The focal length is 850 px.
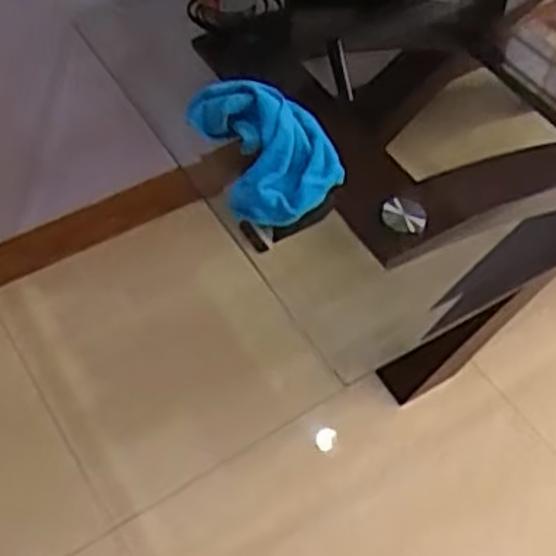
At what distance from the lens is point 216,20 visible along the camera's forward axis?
3.462 ft

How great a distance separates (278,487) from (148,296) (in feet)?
1.190

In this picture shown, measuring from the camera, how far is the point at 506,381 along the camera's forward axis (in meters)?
1.338

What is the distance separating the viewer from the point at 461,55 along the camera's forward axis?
1.286 m

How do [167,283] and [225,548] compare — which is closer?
[225,548]

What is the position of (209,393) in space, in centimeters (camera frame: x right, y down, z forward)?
(-10.6, 17.6, 132.8)

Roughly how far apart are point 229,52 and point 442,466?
66.6 cm

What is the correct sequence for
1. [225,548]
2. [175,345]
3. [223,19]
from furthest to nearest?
1. [175,345]
2. [225,548]
3. [223,19]

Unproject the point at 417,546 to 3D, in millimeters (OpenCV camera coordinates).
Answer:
(190, 365, 1199)

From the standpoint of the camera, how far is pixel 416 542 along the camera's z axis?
120.4 centimetres

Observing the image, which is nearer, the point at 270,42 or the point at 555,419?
the point at 270,42

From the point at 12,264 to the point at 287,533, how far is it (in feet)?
1.946

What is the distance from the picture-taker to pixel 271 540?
1.208 meters

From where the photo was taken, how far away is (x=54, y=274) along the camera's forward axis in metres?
1.338

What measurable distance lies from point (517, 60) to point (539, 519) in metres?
1.674

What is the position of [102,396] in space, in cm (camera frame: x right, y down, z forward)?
(-26.3, 17.5, 128.6)

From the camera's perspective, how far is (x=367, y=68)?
4.165ft

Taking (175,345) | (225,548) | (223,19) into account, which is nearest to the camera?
(223,19)

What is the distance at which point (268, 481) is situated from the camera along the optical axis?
1.257 m

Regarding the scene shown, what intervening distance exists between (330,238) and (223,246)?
17.7cm

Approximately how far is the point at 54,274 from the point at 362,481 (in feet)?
1.851

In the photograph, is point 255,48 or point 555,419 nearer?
point 255,48

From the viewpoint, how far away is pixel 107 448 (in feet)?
4.095
